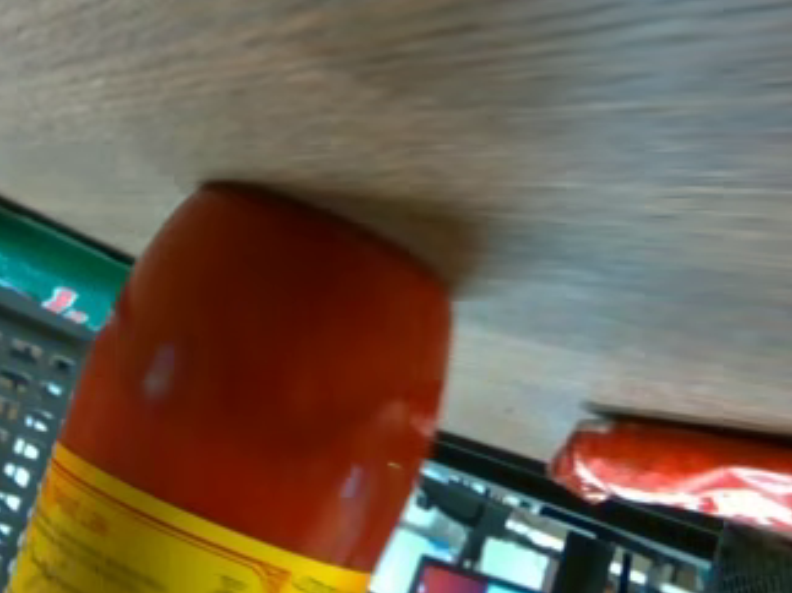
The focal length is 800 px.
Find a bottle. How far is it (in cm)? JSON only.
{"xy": [246, 434], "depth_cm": 11.5}
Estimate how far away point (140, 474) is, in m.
0.116
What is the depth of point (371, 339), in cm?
12.2
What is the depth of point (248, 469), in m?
0.115
